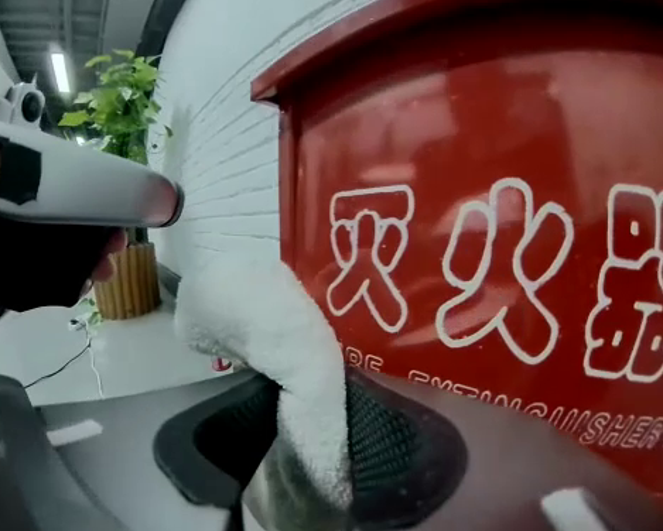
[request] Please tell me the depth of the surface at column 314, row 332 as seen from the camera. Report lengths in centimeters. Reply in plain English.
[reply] From where the picture was taken, the surface at column 314, row 332 is about 9.1 centimeters away.
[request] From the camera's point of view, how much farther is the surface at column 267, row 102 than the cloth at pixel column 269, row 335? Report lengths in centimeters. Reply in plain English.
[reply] Taking the cloth at pixel column 269, row 335 as the reference, the surface at column 267, row 102 is farther away by 5.0 centimeters.
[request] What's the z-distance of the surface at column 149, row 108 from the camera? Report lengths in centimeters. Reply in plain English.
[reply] The surface at column 149, row 108 lies at roughly 81.1 centimeters from the camera.
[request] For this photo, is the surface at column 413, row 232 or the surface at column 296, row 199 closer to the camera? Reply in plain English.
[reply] Of the surface at column 296, row 199 and the surface at column 413, row 232, the one nearer the lens is the surface at column 413, row 232.
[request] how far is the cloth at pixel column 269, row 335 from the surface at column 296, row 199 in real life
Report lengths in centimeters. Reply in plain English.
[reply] The segment joining the surface at column 296, row 199 and the cloth at pixel column 269, row 335 has a length of 9.0 centimeters.
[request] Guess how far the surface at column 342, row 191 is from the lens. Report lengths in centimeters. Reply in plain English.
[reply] The surface at column 342, row 191 appears at a camera distance of 11.0 centimeters.
